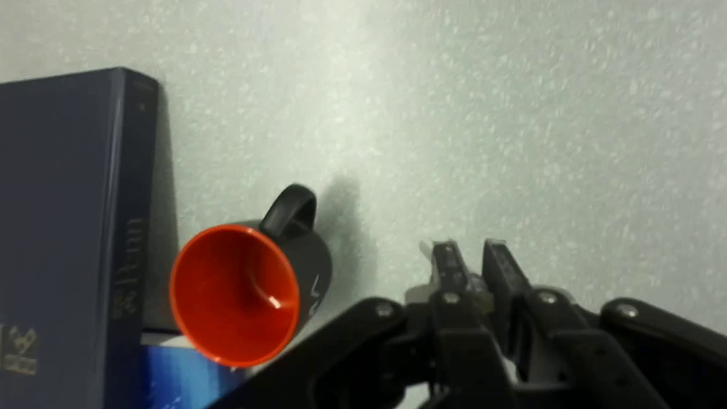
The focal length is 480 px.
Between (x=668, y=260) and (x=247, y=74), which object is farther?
(x=247, y=74)

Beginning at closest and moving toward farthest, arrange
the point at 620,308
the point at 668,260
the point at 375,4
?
the point at 620,308 < the point at 668,260 < the point at 375,4

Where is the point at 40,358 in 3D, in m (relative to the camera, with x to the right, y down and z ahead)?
(-0.249, 0.119, 0.376)

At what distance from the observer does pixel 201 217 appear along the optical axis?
40.3 cm

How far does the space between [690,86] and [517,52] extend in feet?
0.36

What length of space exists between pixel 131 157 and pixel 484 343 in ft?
1.14

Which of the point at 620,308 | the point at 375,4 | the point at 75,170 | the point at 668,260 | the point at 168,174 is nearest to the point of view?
the point at 620,308

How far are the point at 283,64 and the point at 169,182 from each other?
140 mm

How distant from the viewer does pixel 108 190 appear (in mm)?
360

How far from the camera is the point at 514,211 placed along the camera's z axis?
1.095ft

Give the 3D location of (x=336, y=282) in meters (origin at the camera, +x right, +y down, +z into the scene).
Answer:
(-0.021, 0.062, 0.375)

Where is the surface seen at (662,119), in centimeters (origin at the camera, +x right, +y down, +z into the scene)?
(19.4, -5.5, 30.5)

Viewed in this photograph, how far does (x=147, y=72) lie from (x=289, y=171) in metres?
0.15

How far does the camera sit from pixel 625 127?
31.1 cm

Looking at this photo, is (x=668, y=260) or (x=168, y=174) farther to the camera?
(x=168, y=174)

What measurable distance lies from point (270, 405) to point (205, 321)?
0.26 meters

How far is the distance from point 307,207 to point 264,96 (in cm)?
10.3

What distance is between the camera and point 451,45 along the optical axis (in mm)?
337

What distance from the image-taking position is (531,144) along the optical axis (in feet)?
1.07

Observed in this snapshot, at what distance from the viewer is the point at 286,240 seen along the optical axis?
1.009 feet

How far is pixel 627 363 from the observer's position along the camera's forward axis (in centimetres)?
9.1

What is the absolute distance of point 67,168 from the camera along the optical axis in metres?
0.38

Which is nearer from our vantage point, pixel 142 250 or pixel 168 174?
pixel 142 250
